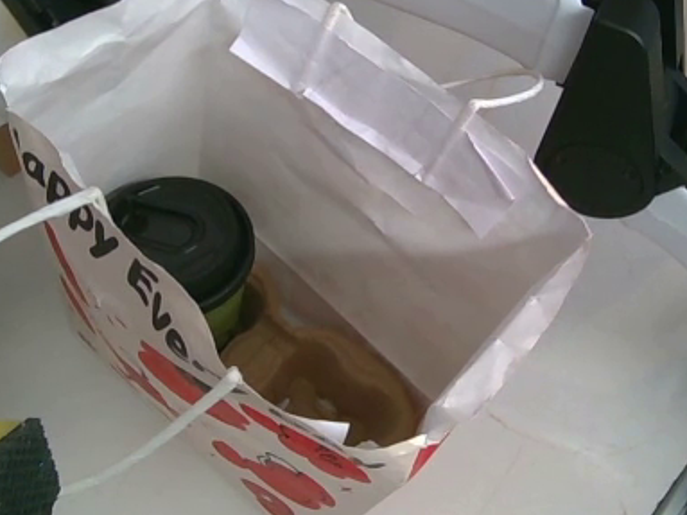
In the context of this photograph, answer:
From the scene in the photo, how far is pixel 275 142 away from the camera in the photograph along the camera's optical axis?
0.381 metres

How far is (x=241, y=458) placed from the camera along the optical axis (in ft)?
1.159

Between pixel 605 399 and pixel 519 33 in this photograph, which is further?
pixel 605 399

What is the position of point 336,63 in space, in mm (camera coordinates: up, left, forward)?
(87, 3, 311)

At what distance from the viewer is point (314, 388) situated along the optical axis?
1.567 feet

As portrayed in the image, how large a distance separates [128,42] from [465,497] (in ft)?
1.158

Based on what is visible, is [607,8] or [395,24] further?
[395,24]

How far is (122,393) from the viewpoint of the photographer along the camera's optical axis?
1.534ft

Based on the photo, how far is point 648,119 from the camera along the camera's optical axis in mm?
307

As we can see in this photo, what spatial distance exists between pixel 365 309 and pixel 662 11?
0.238 m

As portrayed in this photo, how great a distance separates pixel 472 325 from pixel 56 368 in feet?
0.887

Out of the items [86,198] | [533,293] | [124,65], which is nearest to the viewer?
[86,198]

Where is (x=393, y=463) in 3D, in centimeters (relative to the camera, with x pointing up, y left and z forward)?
(-6.5, -1.6, 23.1)

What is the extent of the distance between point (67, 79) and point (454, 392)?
0.636 feet

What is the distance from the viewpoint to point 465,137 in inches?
11.61

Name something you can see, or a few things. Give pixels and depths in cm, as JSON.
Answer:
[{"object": "coffee", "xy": [180, 239], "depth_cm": 38.2}, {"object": "cardboard tray", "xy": [332, 375], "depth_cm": 46.7}]

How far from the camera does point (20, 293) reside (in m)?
0.484

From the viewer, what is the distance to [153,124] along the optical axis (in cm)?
37.5
